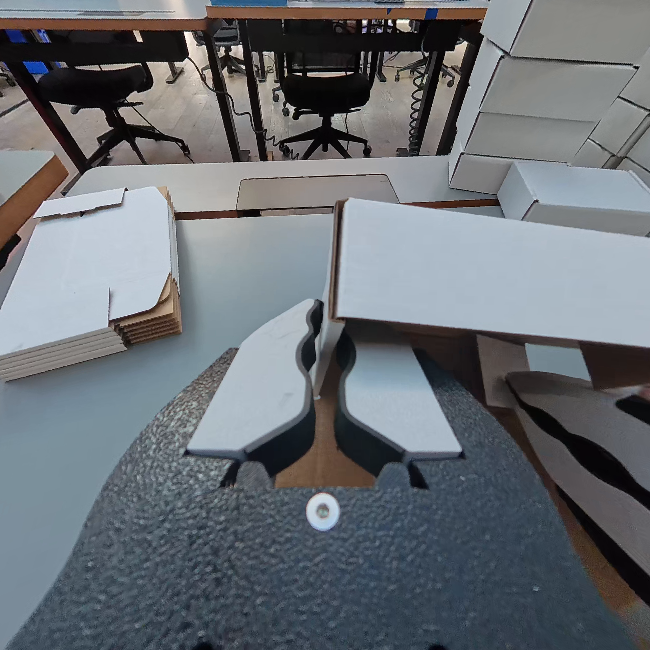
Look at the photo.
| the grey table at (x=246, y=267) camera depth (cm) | 34.2 |
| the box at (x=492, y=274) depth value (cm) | 8.7 |
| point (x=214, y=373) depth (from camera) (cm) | 8.3 |
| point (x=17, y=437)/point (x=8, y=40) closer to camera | point (x=17, y=437) |
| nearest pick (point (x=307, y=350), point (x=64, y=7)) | point (x=307, y=350) |
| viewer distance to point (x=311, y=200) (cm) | 43.3 |
